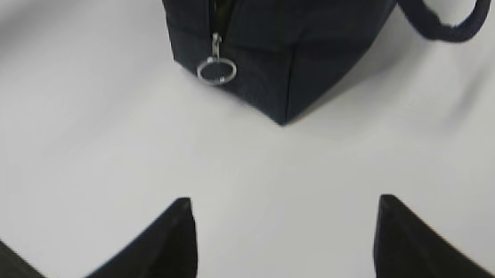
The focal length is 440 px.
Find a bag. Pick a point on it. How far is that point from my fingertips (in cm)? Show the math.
Where the fingertips would meet: pixel (282, 226), depth ≈ 12.1 cm
Bag: pixel (273, 16), depth ≈ 27.6 cm
Forward = object depth - fingertip depth = 27.6 - 12.1 = 15.5 cm
Right of the fingertips ≈ -0.7 cm
Down from the fingertips ≈ -10.0 cm
Distance = sqrt(forward^2 + right^2 + down^2) = sqrt(15.5^2 + (-0.7)^2 + (-10.0)^2) = 18.5 cm
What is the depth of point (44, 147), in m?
0.377
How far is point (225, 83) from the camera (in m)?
0.378
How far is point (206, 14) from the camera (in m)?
0.303
